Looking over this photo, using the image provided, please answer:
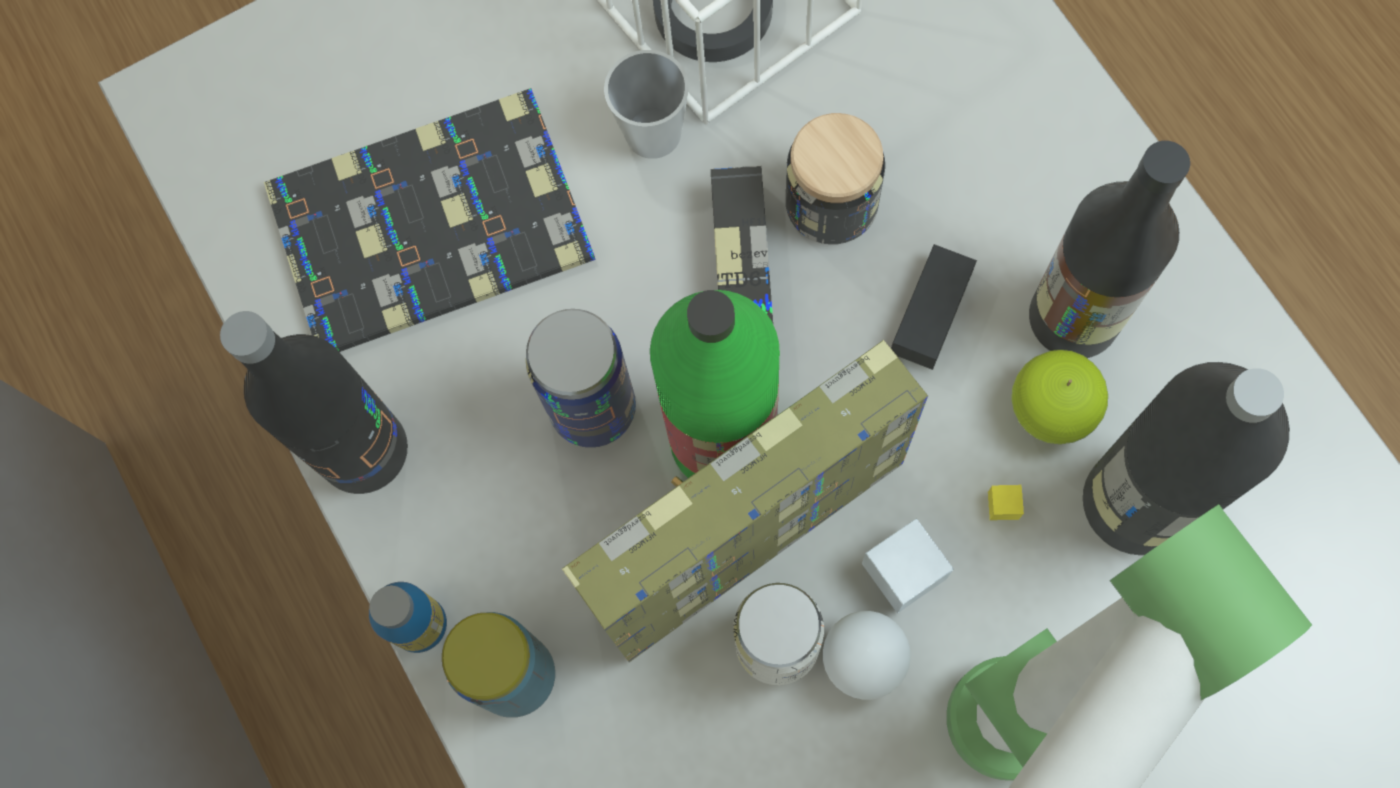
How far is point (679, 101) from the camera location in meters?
1.292

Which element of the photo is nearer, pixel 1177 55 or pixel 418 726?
pixel 418 726

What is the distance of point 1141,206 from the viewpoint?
1017 millimetres

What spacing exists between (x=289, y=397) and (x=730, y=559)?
12.94 inches

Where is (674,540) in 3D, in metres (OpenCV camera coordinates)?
(-0.017, 0.099, 1.027)

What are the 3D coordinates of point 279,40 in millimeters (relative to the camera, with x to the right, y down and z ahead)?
(-378, -318, 1372)

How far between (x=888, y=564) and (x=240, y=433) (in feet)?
3.713

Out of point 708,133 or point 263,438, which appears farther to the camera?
point 263,438

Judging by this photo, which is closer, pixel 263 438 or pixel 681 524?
pixel 681 524

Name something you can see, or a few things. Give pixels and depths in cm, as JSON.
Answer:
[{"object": "block", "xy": [907, 565], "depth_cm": 116.8}, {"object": "ball", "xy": [866, 655], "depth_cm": 113.2}]

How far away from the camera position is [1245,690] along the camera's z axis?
3.869 ft

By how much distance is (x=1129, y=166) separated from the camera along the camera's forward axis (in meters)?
1.305

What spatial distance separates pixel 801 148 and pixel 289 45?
490 millimetres

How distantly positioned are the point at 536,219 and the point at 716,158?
0.541 ft

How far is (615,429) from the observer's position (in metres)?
1.223

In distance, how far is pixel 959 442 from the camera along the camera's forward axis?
124.3 cm

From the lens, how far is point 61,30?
2.193 metres

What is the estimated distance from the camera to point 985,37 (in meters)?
1.345
